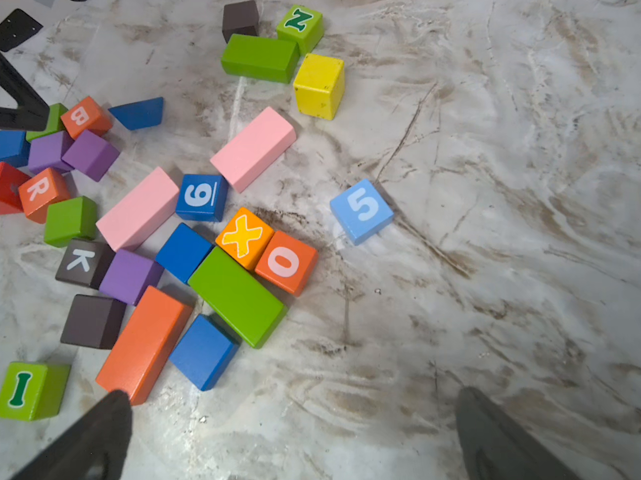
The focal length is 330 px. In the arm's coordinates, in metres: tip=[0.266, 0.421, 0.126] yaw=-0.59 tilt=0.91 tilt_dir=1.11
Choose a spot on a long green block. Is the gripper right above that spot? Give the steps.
Long green block: pixel (230, 290)
Going straight down, the gripper lands at: (328, 396)
Offset right in the image ≈ -0.056 m
Offset up in the image ≈ 0.055 m
Image right, in the arm's axes = (cos(yaw), sin(yaw)) = (cos(-0.59), sin(-0.59)) = (0.831, -0.556)
Image up, in the arm's axes = (-sin(yaw), cos(yaw)) = (0.556, 0.831)
Move = offset right × image right + offset up × image up = -0.056 × (0.831, -0.556) + 0.055 × (0.556, 0.831) = (-0.016, 0.077) m
Goal = tip + move = (0.266, 0.421) + (-0.016, 0.077) = (0.250, 0.498) m
Distance to move = √((-0.016)² + 0.077²) = 0.079 m
Lined up (within 0.02 m)? 0.079 ≥ 0.02, so no
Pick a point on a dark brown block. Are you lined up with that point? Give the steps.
Dark brown block: pixel (95, 316)
Going straight down, the gripper lands at: (328, 396)
Offset right in the image ≈ -0.145 m
Offset up in the image ≈ 0.042 m
Image right, in the arm's axes = (cos(yaw), sin(yaw)) = (cos(-0.59), sin(-0.59)) = (0.831, -0.556)
Image up, in the arm's axes = (-sin(yaw), cos(yaw)) = (0.556, 0.831)
Move = offset right × image right + offset up × image up = -0.145 × (0.831, -0.556) + 0.042 × (0.556, 0.831) = (-0.097, 0.116) m
Goal = tip + move = (0.266, 0.421) + (-0.097, 0.116) = (0.169, 0.537) m
Distance to move = √((-0.097)² + 0.116²) = 0.151 m
Lined up (within 0.02 m)? 0.151 ≥ 0.02, so no
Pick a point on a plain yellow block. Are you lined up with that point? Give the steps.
Plain yellow block: pixel (319, 80)
Going straight down, the gripper lands at: (328, 396)
Offset right in the image ≈ 0.004 m
Offset up in the image ≈ 0.186 m
Image right, in the arm's axes = (cos(yaw), sin(yaw)) = (cos(-0.59), sin(-0.59)) = (0.831, -0.556)
Image up, in the arm's axes = (-sin(yaw), cos(yaw)) = (0.556, 0.831)
Move = offset right × image right + offset up × image up = 0.004 × (0.831, -0.556) + 0.186 × (0.556, 0.831) = (0.107, 0.152) m
Goal = tip + move = (0.266, 0.421) + (0.107, 0.152) = (0.373, 0.573) m
Distance to move = √(0.107² + 0.152²) = 0.186 m
Lined up (within 0.02 m)? 0.186 ≥ 0.02, so no
